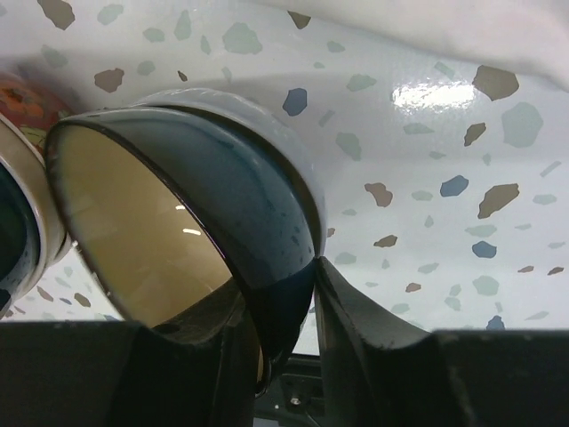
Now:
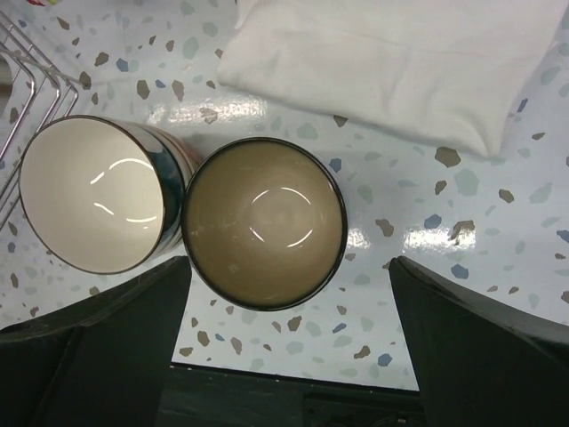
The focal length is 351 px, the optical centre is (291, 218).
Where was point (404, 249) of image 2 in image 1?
[406, 224]
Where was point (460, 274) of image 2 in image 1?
[483, 253]
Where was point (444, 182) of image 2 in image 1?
[481, 126]
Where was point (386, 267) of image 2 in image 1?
[378, 244]
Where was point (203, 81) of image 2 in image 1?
out of view
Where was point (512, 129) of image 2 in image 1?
out of view
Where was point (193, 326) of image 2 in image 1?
hidden
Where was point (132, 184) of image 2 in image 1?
out of view
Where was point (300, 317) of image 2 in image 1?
hidden
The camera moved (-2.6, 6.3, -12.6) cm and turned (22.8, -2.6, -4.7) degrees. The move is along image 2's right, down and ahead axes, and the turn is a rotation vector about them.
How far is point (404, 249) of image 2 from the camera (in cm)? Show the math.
Same point in image 1: (406, 224)
Lens distortion: small
Without the rotation = (406, 224) rotated by (-22.8, 2.6, 4.7) degrees = (429, 386)
Shift in y = 386 - 249 = 137 px
Pixels from centre = 386 - 218 = 168 px
Depth = (focal length * move down - pixels from centre * move ahead) / shift = (351 * 6.3 - 168 * (-12.6)) / 137 = (2211.3 - (-2116.8)) / 137 = 4328.1 / 137 = 31.6 cm
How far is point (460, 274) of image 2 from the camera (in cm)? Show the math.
Same point in image 1: (483, 253)
Lens distortion: small
Without the rotation = (483, 253) rotated by (-22.8, 2.6, 4.7) degrees = (524, 432)
Shift in y = 432 - 274 = 158 px
Pixels from centre = 432 - 218 = 214 px
Depth = (focal length * move down - pixels from centre * move ahead) / shift = (351 * 6.3 - 214 * (-12.6)) / 158 = (2211.3 - (-2696.4)) / 158 = 4907.7 / 158 = 31.1 cm
